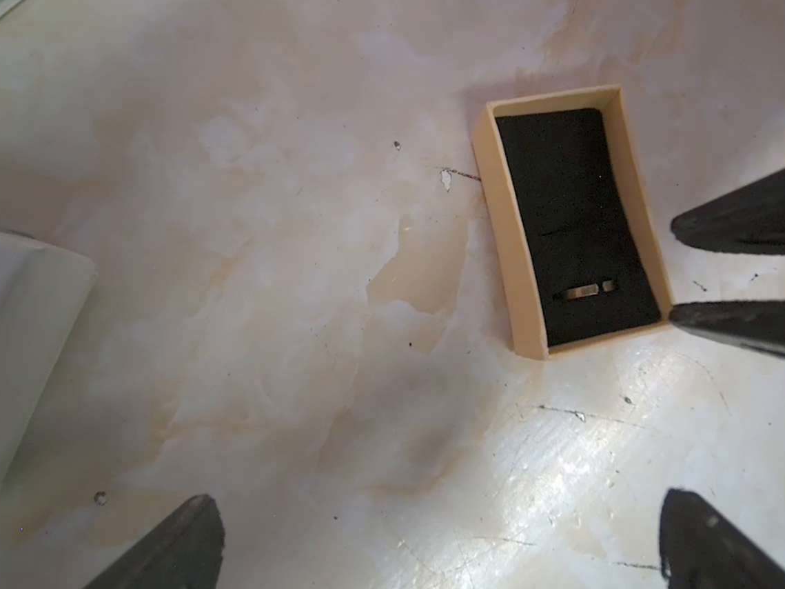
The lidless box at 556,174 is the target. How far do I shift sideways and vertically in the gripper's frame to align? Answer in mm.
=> The gripper should go 41 mm right and 41 mm up.
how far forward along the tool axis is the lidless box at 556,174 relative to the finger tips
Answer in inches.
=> 3.6 in.
